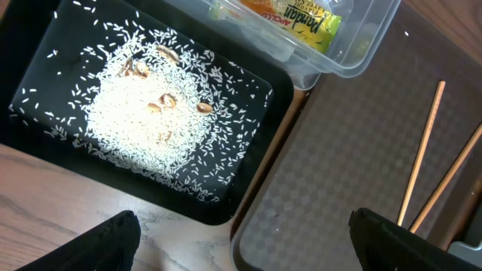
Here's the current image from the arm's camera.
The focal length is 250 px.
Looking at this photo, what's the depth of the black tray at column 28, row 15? 9.1 in
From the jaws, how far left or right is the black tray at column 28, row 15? 8.0 in left
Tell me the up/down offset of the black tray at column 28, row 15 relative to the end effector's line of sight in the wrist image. 2.9 in up
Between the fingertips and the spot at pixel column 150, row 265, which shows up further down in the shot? the spot at pixel column 150, row 265
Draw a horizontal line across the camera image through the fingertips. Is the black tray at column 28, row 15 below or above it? above
